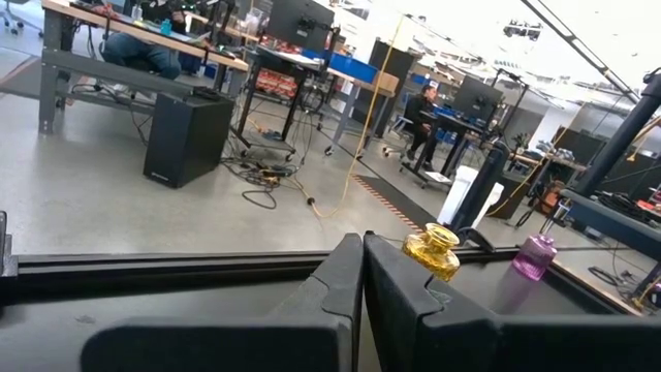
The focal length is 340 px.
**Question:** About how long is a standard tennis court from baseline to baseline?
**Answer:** A standard tennis court is about 23.77 metres, or 78 feet, long.

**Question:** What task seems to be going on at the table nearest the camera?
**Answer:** A gripper is positioned close to some small coloured containers on a dark tabletop, perhaps to pick one up or move it.

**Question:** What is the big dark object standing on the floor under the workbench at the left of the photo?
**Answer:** It is a black box-shaped case that looks like a computer tower or a similar piece of equipment.

**Question:** The gripper needs to line up with the yellow vase at pixel (432, 250); what side-to-side move does that take?
**Answer:** Right by 11.1 centimeters.

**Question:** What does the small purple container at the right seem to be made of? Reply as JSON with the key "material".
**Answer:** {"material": "glass"}

